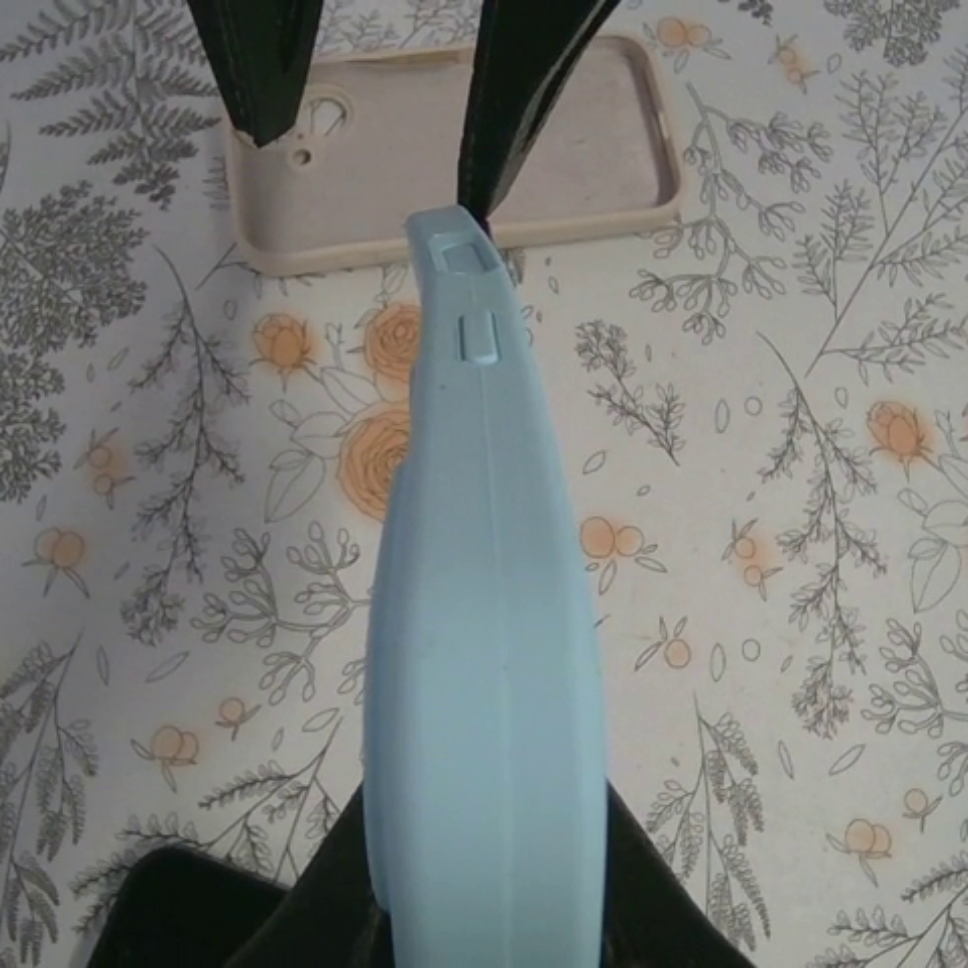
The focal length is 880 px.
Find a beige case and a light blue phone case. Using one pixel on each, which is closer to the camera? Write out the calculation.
Beige case: pixel (325, 190), depth ≈ 29.7 cm
Light blue phone case: pixel (487, 735), depth ≈ 6.2 cm
Compare the depths: 6.2 < 29.7
Answer: light blue phone case
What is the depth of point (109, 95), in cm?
30.4
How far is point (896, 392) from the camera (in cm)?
29.0
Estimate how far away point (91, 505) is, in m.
0.267
